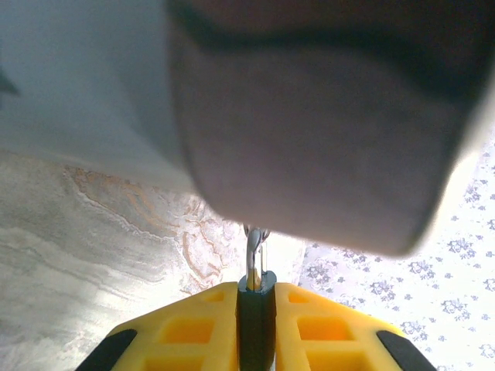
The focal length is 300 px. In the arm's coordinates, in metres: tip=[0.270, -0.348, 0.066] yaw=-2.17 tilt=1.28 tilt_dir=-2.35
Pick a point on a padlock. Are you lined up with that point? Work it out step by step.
Padlock: at (255, 328)
Going straight down, the gripper lands at: (112, 258)
Offset right in the picture ≈ -0.014 m (as if seen from straight overhead; perspective puts the point's pixel right of the landing spot)
Offset up in the picture ≈ 0.008 m (as if seen from straight overhead; perspective puts the point's pixel below the landing spot)
Picture right, in the arm's axes = (cos(yaw), sin(yaw)) = (cos(-2.17), sin(-2.17)) = (-0.564, -0.826)
Picture up, in the arm's axes = (-sin(yaw), cos(yaw)) = (0.826, -0.564)
Move = offset right * picture right + offset up * picture up = -0.014 * (-0.564, -0.826) + 0.008 * (0.826, -0.564) = (0.015, 0.007) m
Target = tip + move = (0.270, -0.348) + (0.015, 0.007) = (0.285, -0.341) m
Length of the move = sqrt(0.015^2 + 0.007^2) = 0.017 m
Lined up (within 0.02 m)? 0.017 < 0.02, so yes
